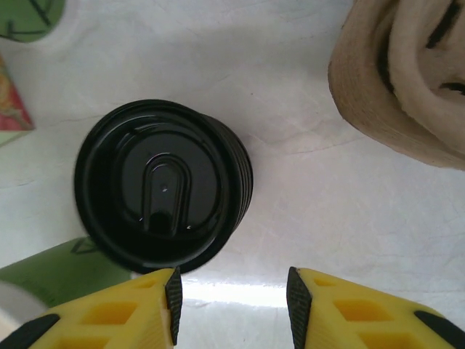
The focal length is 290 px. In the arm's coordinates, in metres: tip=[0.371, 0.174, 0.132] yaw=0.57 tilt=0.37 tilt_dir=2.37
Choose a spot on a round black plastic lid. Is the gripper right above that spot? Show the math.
Round black plastic lid: at (163, 179)
Going straight down, the gripper lands at: (246, 206)
Error right in the picture ≈ -0.045 m
Error up in the picture ≈ 0.026 m
Picture right, in the arm's axes = (cos(yaw), sin(yaw)) = (cos(0.57), sin(0.57)) = (0.842, 0.540)
Picture up, in the arm's axes = (-sin(yaw), cos(yaw)) = (-0.540, 0.842)
Move = error right × picture right + error up × picture up = -0.045 × (0.842, 0.540) + 0.026 × (-0.540, 0.842) = (-0.052, -0.002) m
New position = tip + move = (0.371, 0.174) + (-0.052, -0.002) = (0.319, 0.172) m
Length of the move = √((-0.052)² + (-0.002)²) = 0.052 m
Lined up (within 0.02 m)? 0.052 ≥ 0.02, so no
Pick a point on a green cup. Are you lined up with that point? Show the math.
Green cup: at (26, 19)
Going straight down, the gripper lands at: (246, 206)
Error right in the picture ≈ -0.133 m
Error up in the picture ≈ 0.123 m
Picture right, in the arm's axes = (cos(yaw), sin(yaw)) = (cos(0.57), sin(0.57)) = (0.842, 0.540)
Picture up, in the arm's axes = (-sin(yaw), cos(yaw)) = (-0.540, 0.842)
Move = error right × picture right + error up × picture up = -0.133 × (0.842, 0.540) + 0.123 × (-0.540, 0.842) = (-0.178, 0.032) m
New position = tip + move = (0.371, 0.174) + (-0.178, 0.032) = (0.193, 0.206) m
Length of the move = √((-0.178)² + 0.032²) = 0.181 m
Lined up (within 0.02 m)? 0.181 ≥ 0.02, so no
